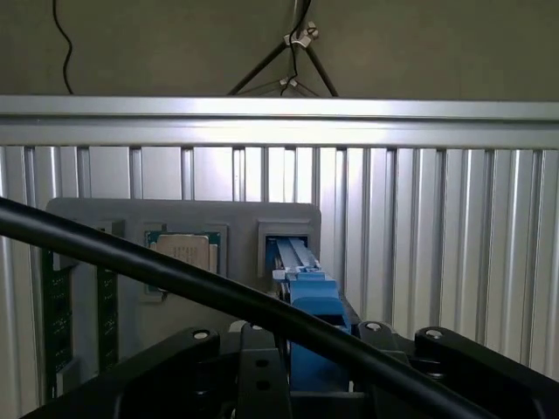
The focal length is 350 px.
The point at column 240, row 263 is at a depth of 261mm.
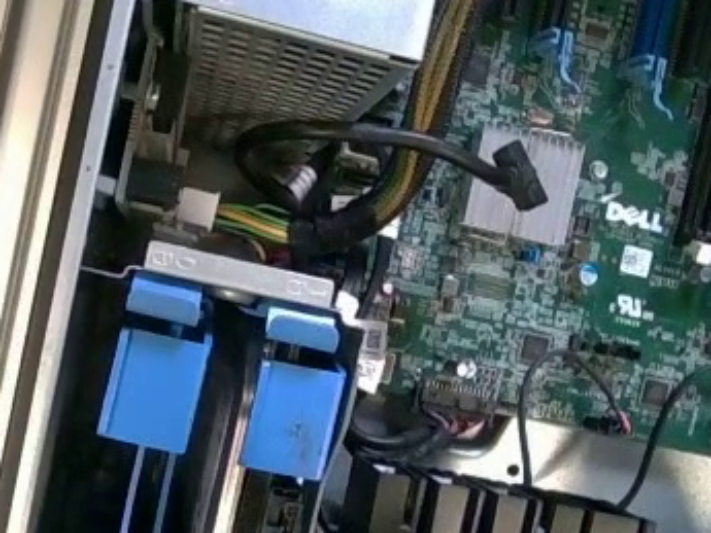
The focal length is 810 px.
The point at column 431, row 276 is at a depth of 345mm.
